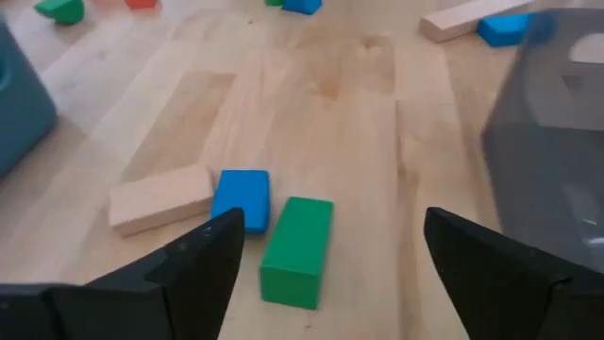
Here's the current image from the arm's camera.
Along where the gripper points, the separation between its tips and the green bar-shaped block is 1.3 inches.
To line up with the plain tan wooden bar, the gripper must shift left.
For the arm to point straight at the green bar-shaped block, its up/down shift in the gripper's own frame is 1.3 inches down.
The approach-axis offset between the TCP and the plain tan wooden bar is 2.6 inches.
Horizontally, the green bar-shaped block is offset from the gripper to the left.
Measured at the fingertips, my distance to the blue cube is 3.0 inches.
